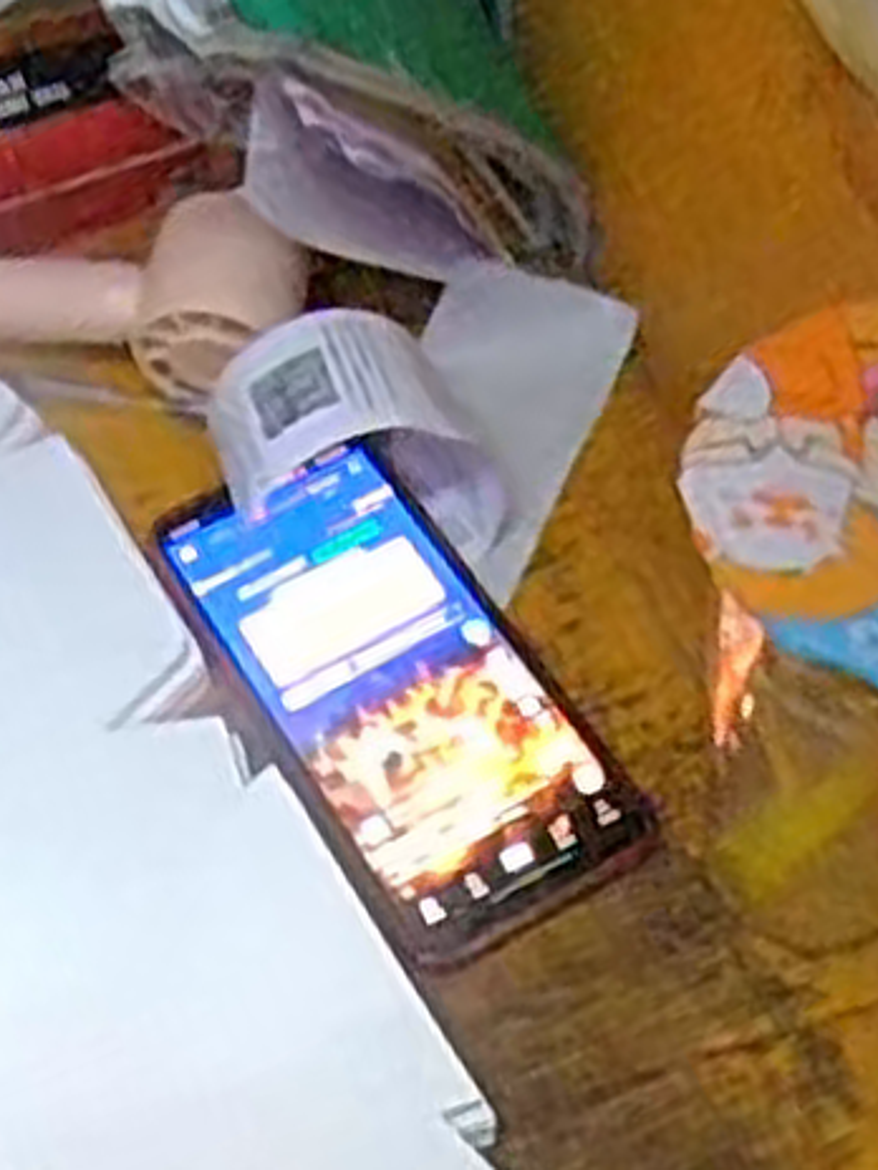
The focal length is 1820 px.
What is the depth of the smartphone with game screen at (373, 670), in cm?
52.7
